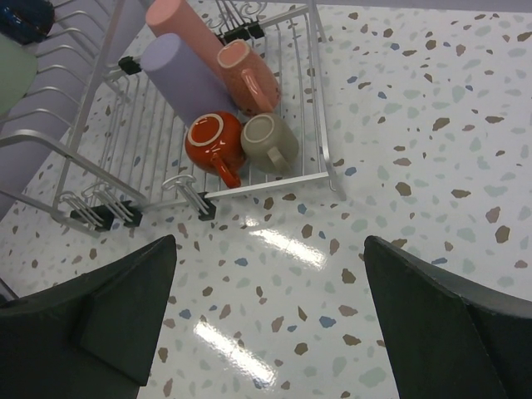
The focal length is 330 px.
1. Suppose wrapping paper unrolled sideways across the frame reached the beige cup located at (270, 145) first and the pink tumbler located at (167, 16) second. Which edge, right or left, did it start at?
right
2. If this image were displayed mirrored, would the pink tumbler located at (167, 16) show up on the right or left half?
right
